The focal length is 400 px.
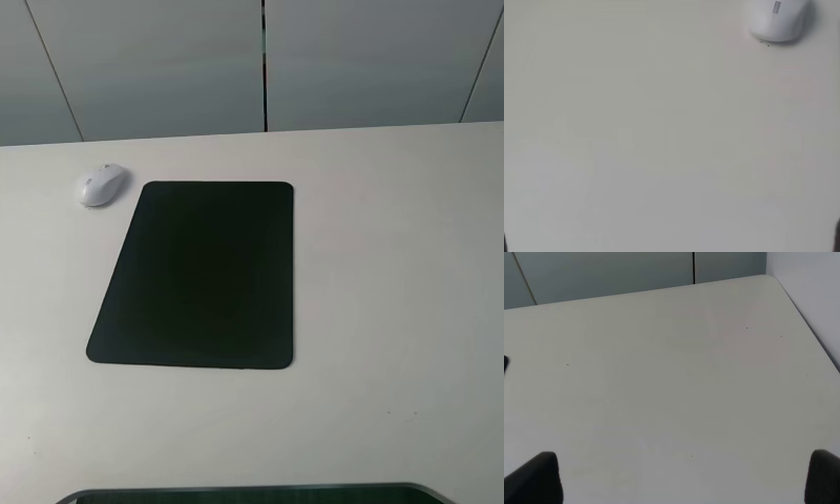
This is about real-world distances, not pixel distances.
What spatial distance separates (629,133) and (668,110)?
0.051 meters

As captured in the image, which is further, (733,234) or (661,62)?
(661,62)

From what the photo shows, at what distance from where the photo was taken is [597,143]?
414 mm

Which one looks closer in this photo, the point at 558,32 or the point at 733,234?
the point at 733,234

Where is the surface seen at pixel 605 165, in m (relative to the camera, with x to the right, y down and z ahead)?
(-0.066, 0.039, 0.399)

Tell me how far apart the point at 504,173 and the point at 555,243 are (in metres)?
0.090

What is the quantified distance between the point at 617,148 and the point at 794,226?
17.9cm

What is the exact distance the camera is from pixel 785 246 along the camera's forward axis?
0.359 metres

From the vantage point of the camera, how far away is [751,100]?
1.480ft

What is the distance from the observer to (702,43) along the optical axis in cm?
50.0

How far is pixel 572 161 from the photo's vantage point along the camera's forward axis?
401 millimetres

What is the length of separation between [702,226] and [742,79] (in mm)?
182

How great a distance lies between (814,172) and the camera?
1.316 ft

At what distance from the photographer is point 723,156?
1.341 feet

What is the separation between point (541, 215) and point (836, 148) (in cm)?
29.0

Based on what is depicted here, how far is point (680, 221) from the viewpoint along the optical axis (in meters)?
0.369

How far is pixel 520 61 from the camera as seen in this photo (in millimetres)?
477

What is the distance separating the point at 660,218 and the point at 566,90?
184mm

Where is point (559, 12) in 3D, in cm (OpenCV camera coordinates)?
(-15.1, -15.2, 52.9)

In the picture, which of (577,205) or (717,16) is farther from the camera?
(717,16)

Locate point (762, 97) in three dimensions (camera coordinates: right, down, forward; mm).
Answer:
(99, -32, 454)
